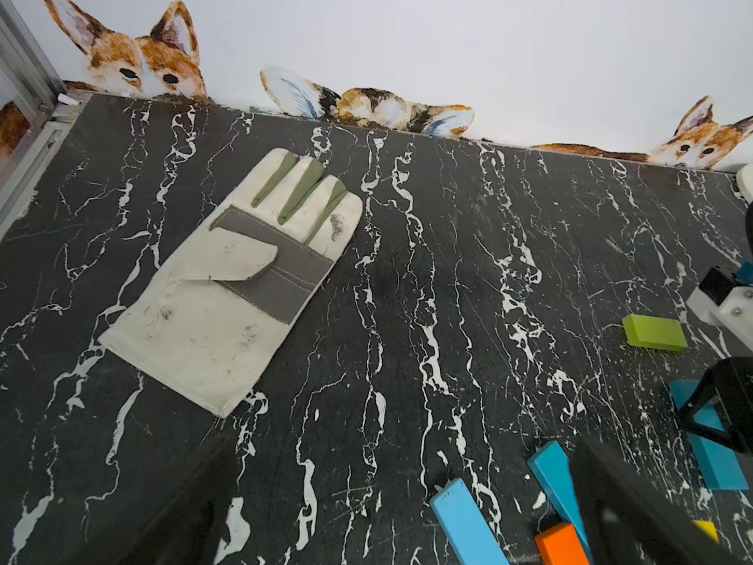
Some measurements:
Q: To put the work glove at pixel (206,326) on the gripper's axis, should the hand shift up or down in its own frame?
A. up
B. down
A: B
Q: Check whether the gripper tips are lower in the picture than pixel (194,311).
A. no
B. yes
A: B
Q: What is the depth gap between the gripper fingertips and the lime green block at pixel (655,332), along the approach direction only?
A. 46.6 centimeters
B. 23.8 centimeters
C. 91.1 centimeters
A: B
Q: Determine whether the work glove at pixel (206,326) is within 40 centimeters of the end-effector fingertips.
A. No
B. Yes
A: B
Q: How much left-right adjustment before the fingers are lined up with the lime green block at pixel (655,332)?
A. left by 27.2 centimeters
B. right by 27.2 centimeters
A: B
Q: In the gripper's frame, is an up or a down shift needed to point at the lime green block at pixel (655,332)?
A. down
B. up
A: A
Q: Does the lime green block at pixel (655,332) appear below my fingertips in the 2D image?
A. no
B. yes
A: A
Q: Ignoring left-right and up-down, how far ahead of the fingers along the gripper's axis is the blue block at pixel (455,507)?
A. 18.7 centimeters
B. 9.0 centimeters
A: B
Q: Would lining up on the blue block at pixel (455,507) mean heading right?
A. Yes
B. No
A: A
